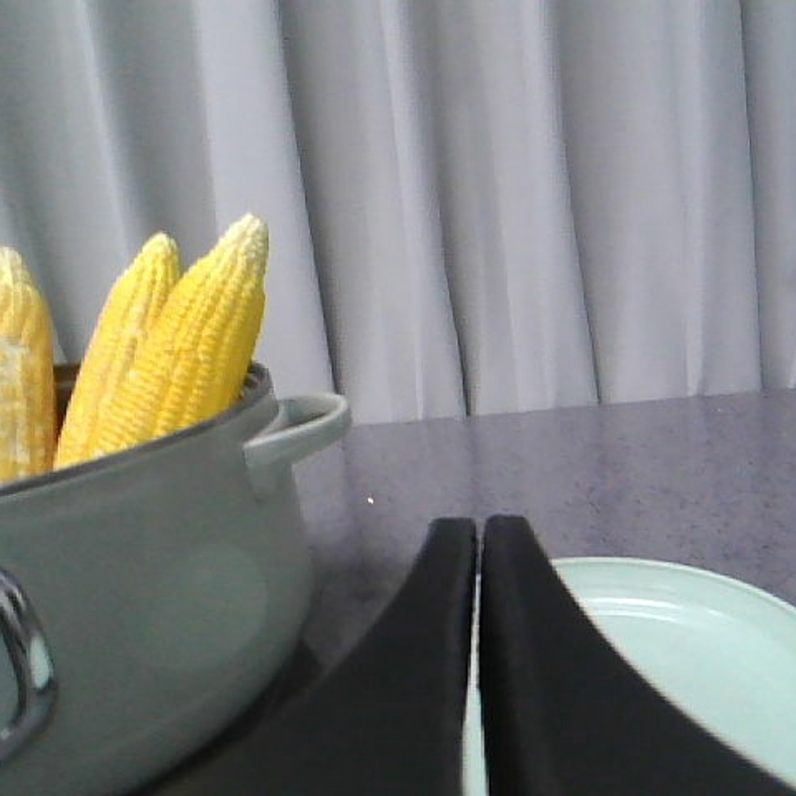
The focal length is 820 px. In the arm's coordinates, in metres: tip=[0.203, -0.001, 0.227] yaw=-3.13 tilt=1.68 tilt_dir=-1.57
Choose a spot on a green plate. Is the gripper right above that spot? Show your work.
Green plate: pixel (733, 654)
Where the gripper would land: below the picture
Offset right in the picture ≈ 0.099 m
Offset up in the picture ≈ 0.197 m
Picture right, in the arm's axes = (cos(yaw), sin(yaw)) = (cos(-3.13), sin(-3.13)) = (-1.000, -0.012)
Picture up, in the arm's axes = (-sin(yaw), cos(yaw)) = (0.012, -1.000)
Move = offset right · picture right + offset up · picture up = 0.099 · (-1.000, -0.012) + 0.197 · (0.012, -1.000) = (-0.097, -0.198) m
Target = tip + move = (0.203, -0.001) + (-0.097, -0.198) = (0.106, -0.199) m
Distance to move = √((-0.097)² + (-0.198)²) = 0.220 m
Lined up (within 0.02 m)? 0.220 ≥ 0.02, so no
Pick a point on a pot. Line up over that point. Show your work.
Pot: pixel (133, 584)
Where the gripper would land: below the picture
Offset right in the picture ≈ -0.127 m
Offset up in the picture ≈ 0.158 m
Picture right, in the arm's axes = (cos(yaw), sin(yaw)) = (cos(-3.13), sin(-3.13)) = (-1.000, -0.012)
Picture up, in the arm's axes = (-sin(yaw), cos(yaw)) = (0.012, -1.000)
Move = offset right · picture right + offset up · picture up = -0.127 · (-1.000, -0.012) + 0.158 · (0.012, -1.000) = (0.129, -0.156) m
Target = tip + move = (0.203, -0.001) + (0.129, -0.156) = (0.332, -0.157) m
Distance to move = √(0.129² + (-0.156)²) = 0.202 m
Lined up to begin with (within 0.02 m)? 0.202 ≥ 0.02, so no
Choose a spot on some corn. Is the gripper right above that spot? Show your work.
Corn: pixel (136, 299)
Where the gripper would land: below the picture
Offset right in the picture ≈ -0.180 m
Offset up in the picture ≈ 0.329 m
Picture right, in the arm's axes = (cos(yaw), sin(yaw)) = (cos(-3.13), sin(-3.13)) = (-1.000, -0.012)
Picture up, in the arm's axes = (-sin(yaw), cos(yaw)) = (0.012, -1.000)
Move = offset right · picture right + offset up · picture up = -0.180 · (-1.000, -0.012) + 0.329 · (0.012, -1.000) = (0.184, -0.327) m
Target = tip + move = (0.203, -0.001) + (0.184, -0.327) = (0.387, -0.328) m
Distance to move = √(0.184² + (-0.327)²) = 0.375 m
Lined up (within 0.02 m)? 0.375 ≥ 0.02, so no
